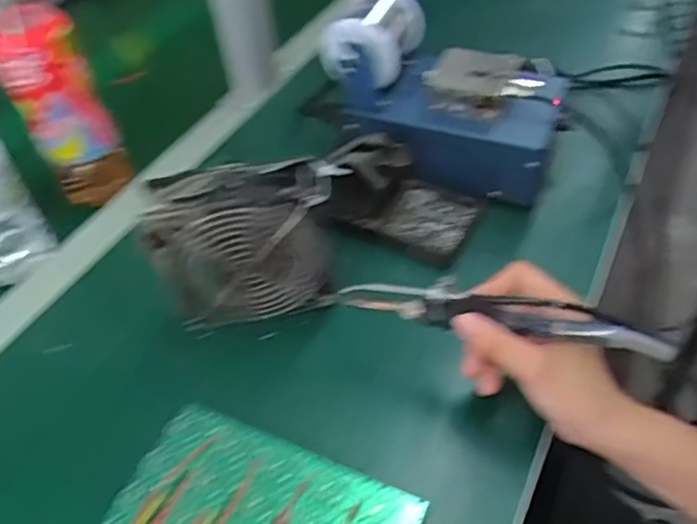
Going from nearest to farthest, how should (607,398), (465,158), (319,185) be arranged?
(607,398)
(319,185)
(465,158)

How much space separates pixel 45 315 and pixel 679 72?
66.0 cm

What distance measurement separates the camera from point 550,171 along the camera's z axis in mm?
598

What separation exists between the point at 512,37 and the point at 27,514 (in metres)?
0.835

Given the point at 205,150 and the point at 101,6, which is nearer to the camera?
the point at 205,150

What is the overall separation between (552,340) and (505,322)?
29 mm

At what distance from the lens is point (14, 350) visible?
0.455 m

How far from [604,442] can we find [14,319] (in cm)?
43.6

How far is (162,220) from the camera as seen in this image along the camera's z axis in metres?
0.399

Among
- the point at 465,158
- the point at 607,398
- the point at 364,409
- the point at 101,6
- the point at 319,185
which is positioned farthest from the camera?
the point at 101,6

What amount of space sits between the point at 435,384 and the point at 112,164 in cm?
38.1

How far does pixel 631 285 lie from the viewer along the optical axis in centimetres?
164.0

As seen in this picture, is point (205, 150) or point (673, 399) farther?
point (673, 399)

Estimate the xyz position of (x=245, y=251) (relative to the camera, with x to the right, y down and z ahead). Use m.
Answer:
(-0.071, -0.007, 0.427)

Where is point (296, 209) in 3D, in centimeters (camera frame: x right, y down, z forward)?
(-3.4, -3.5, 40.6)

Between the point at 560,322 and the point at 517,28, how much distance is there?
25.49 inches

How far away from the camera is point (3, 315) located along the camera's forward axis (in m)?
0.490

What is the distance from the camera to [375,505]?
0.369 meters

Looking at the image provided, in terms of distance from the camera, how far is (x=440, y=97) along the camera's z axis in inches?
21.47

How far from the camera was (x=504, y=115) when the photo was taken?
525 millimetres

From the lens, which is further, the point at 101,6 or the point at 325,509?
the point at 101,6

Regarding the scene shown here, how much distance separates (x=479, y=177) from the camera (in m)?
0.534

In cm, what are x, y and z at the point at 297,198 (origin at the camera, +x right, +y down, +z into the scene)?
(-3.3, -4.1, 40.3)
